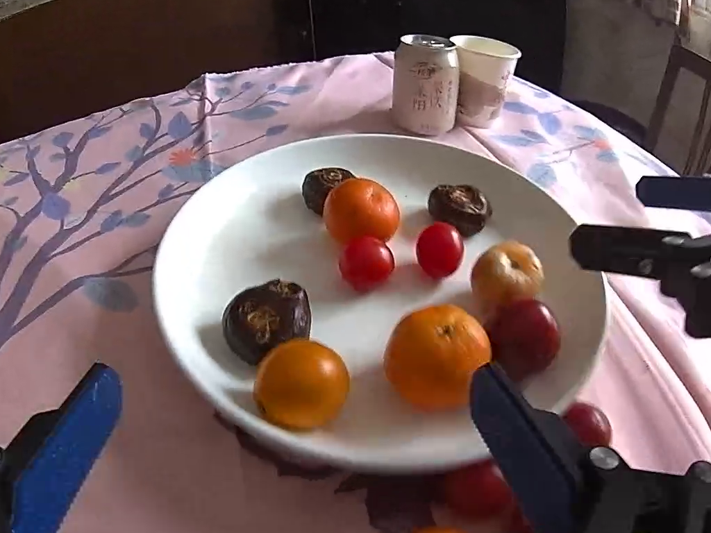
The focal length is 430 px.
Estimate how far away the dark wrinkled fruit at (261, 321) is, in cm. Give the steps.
Real span: about 4.5 cm
Opposite edges: (225, 341), (308, 296)
Span in the image = sqrt((308 - 225)^2 + (341 - 296)^2) = 94 px
Distance = focal length * real span / span in the image = 430 * 4.5 / 94 = 20.6 cm
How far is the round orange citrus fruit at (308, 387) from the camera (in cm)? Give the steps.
Real span: about 3.7 cm
Opposite edges: (256, 372), (346, 398)
Span in the image = sqrt((346 - 256)^2 + (398 - 372)^2) = 94 px
Distance = focal length * real span / span in the image = 430 * 3.7 / 94 = 16.9 cm
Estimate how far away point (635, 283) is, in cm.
22.6
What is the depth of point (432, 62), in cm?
34.1
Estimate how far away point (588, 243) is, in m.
0.134
